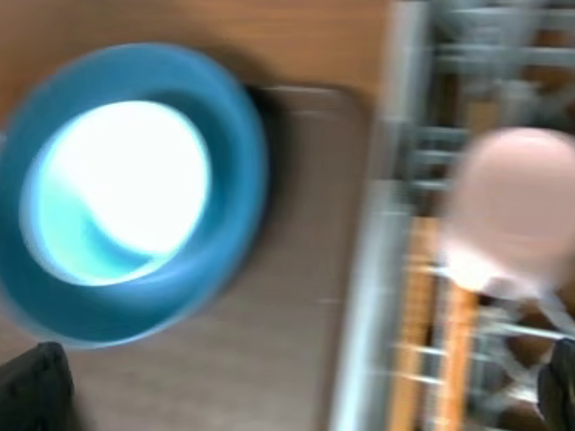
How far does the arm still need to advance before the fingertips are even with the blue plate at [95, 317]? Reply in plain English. 19.2 cm ahead.
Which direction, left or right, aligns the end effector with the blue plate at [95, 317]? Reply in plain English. Going by the photo, left.
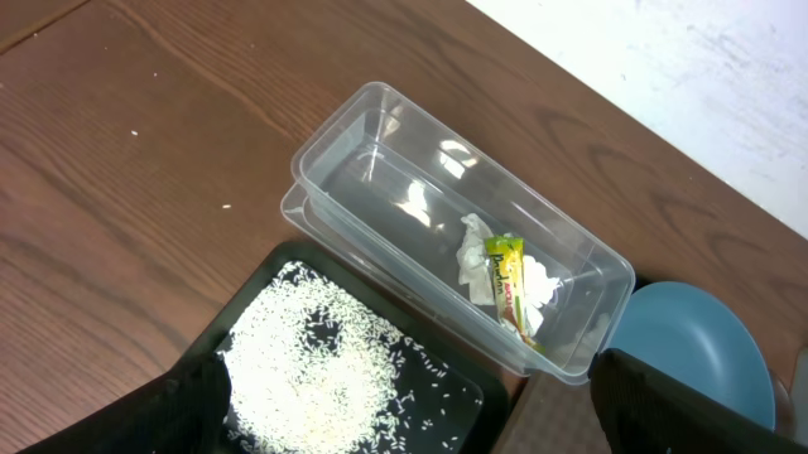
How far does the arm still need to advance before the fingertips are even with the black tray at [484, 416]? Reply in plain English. 21.5 cm ahead.
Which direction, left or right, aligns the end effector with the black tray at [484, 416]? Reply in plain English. Going by the photo, right.
